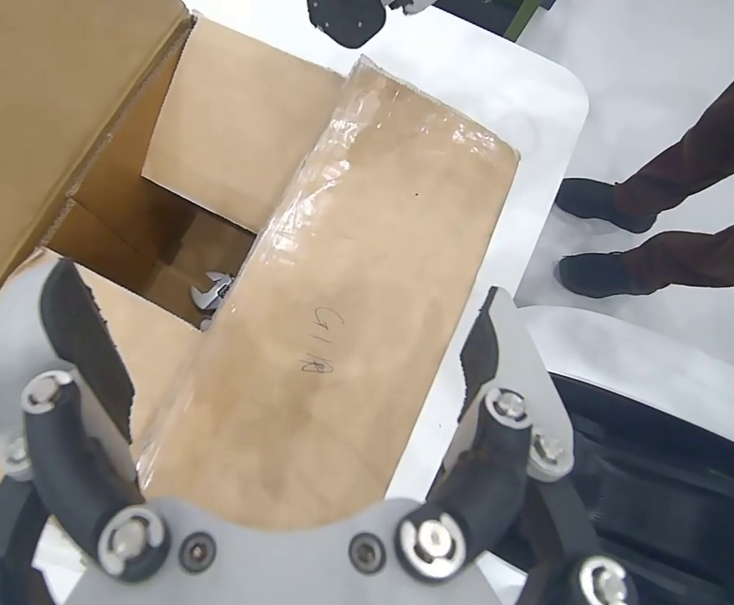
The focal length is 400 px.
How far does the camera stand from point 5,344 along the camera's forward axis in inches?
2.74

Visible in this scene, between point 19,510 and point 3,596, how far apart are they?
0.01m

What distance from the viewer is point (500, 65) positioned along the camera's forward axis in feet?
1.54

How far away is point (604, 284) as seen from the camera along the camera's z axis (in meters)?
1.09

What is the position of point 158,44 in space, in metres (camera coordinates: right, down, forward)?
(-0.138, -0.175, 0.234)

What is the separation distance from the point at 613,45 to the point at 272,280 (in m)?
1.61

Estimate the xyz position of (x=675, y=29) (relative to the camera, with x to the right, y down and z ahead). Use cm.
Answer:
(104.0, -91.0, 138.9)

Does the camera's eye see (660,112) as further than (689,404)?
Yes

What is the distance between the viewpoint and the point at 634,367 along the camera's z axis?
2.403 ft

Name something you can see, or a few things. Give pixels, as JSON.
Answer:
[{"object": "metal wrench", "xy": [206, 301]}]

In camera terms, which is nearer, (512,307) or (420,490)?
(512,307)

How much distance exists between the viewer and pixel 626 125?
4.150 feet

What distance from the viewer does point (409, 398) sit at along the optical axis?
0.23m

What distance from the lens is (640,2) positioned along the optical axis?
1392 mm

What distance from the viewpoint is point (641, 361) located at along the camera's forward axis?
0.74 metres

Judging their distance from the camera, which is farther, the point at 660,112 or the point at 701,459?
the point at 660,112

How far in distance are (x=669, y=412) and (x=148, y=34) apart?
33.37 inches

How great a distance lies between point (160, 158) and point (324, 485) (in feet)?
0.81
